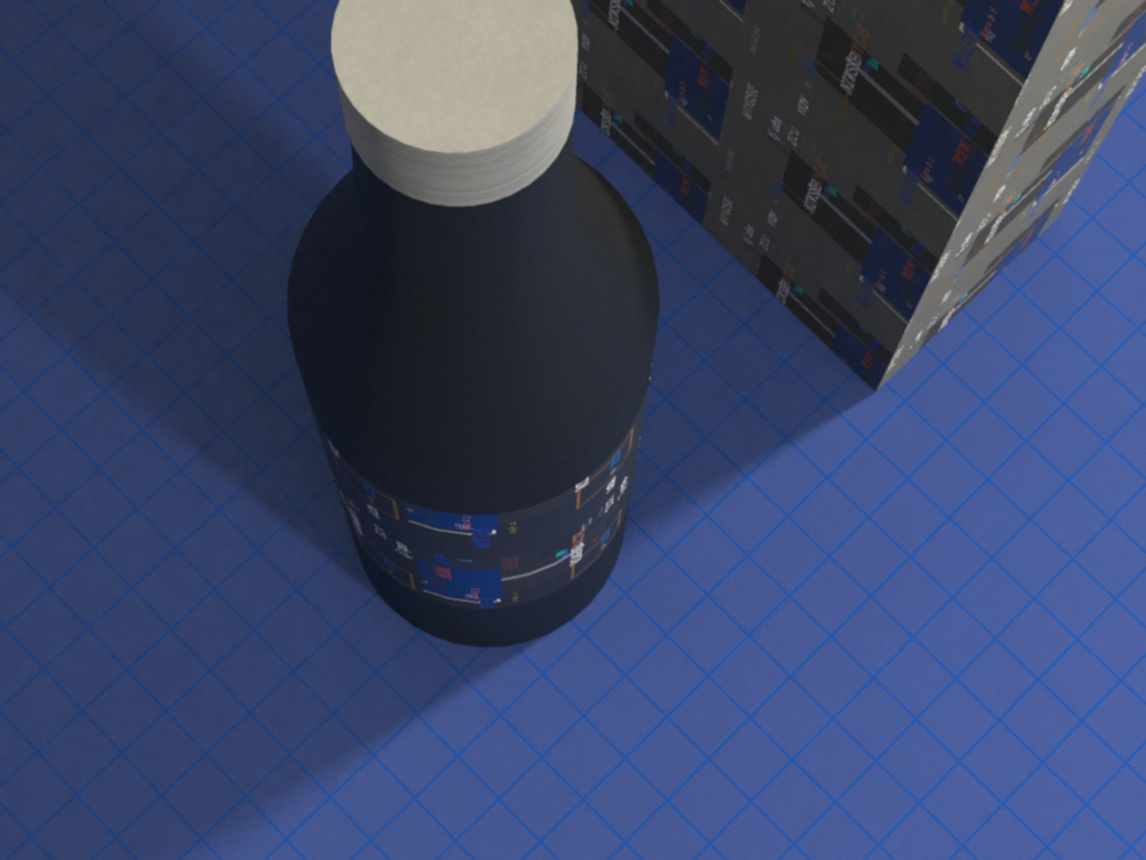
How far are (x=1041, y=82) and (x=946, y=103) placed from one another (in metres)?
0.019

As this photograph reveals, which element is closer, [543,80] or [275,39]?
[543,80]

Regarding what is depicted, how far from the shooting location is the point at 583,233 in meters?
0.331

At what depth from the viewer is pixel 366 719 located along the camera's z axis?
0.485 m

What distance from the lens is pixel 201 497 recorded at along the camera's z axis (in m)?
0.498

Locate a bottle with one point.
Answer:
(474, 320)

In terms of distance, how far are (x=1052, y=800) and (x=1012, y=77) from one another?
0.614ft

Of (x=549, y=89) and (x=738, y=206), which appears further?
(x=738, y=206)

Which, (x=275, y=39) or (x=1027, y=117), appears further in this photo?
(x=275, y=39)

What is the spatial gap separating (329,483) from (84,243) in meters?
0.080

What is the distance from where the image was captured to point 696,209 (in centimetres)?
51.2

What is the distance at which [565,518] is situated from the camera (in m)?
0.399

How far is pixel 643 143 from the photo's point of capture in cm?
50.8

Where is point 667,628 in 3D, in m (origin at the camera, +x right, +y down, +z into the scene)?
(0.020, 0.043, 0.491)

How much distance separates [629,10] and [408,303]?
0.499 ft

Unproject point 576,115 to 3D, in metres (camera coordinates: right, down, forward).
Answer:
(0.001, -0.073, 0.525)

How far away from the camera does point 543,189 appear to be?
0.297 m

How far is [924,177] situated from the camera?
40.6cm
